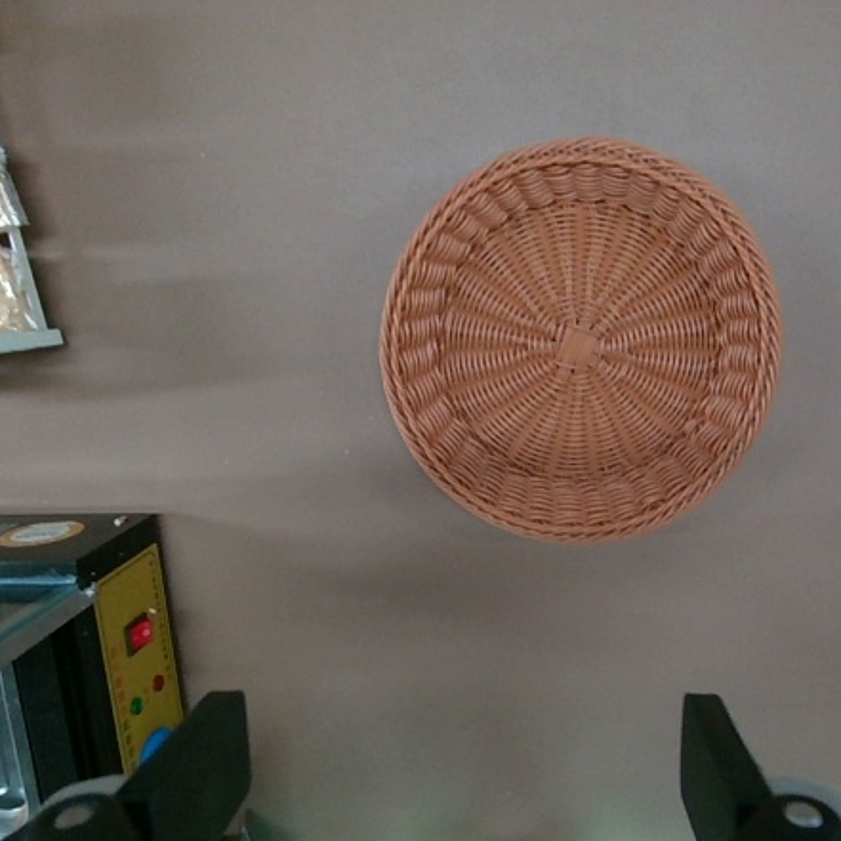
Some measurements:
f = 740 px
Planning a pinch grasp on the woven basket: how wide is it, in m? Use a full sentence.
The span of the woven basket from edge to edge is 0.288 meters.
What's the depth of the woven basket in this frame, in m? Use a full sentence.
In this image, the depth of the woven basket is roughly 0.578 meters.
